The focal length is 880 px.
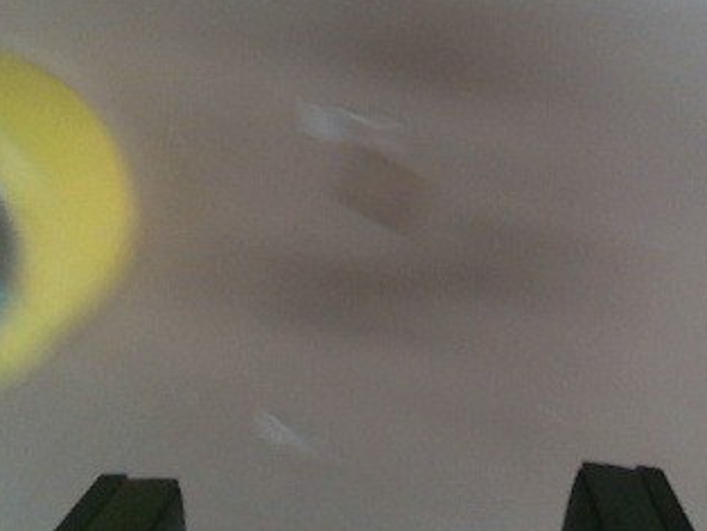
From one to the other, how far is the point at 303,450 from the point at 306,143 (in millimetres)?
128

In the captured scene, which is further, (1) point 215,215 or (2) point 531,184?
(1) point 215,215

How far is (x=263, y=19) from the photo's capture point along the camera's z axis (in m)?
0.29

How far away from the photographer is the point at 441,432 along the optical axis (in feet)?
1.13

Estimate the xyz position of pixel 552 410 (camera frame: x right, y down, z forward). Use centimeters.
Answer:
(7.5, 5.4, 32.9)

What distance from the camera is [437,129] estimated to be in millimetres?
297

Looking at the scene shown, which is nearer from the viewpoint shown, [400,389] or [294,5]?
[294,5]

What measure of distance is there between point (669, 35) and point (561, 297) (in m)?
0.10

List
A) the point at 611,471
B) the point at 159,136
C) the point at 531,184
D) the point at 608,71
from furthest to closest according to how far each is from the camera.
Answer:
the point at 159,136, the point at 531,184, the point at 608,71, the point at 611,471

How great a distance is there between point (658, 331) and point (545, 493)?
83 mm

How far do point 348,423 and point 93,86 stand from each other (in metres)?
0.16

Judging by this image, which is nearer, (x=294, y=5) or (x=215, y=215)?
(x=294, y=5)

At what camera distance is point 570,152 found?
28.9 centimetres

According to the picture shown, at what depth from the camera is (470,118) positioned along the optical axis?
29.2cm

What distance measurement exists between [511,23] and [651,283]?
0.10 m

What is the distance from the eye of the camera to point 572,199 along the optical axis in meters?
0.29

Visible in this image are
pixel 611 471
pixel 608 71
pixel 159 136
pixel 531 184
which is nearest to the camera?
pixel 611 471

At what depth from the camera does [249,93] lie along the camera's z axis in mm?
307

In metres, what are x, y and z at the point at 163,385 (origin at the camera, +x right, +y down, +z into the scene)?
(-0.075, 0.048, 0.363)

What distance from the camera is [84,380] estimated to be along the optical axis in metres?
0.37

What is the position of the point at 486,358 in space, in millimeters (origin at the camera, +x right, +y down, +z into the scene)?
(50, 34, 326)

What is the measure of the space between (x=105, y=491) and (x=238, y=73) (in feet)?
0.58

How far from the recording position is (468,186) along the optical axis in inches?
11.89
